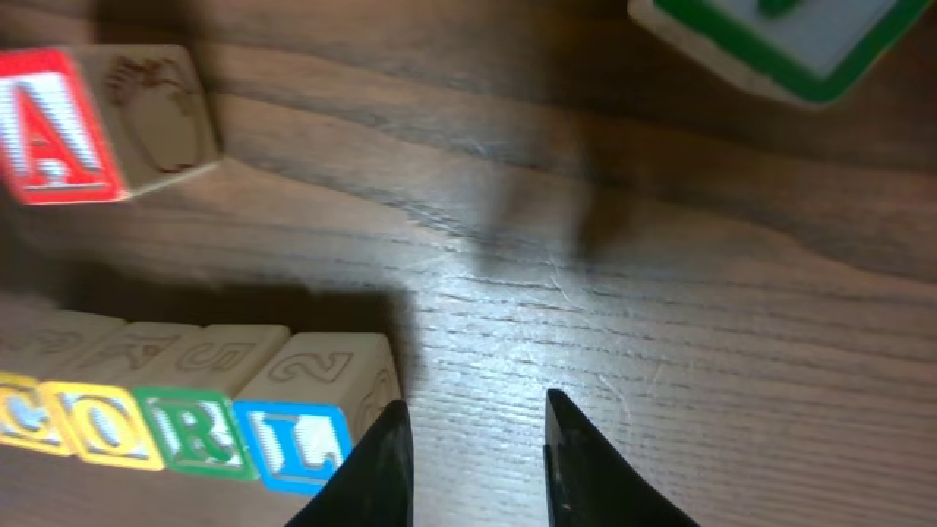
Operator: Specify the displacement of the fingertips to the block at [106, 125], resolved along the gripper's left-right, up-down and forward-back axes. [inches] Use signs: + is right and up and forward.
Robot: -2.7, 2.3, 0.9
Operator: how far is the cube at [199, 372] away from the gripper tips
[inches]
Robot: 2.9
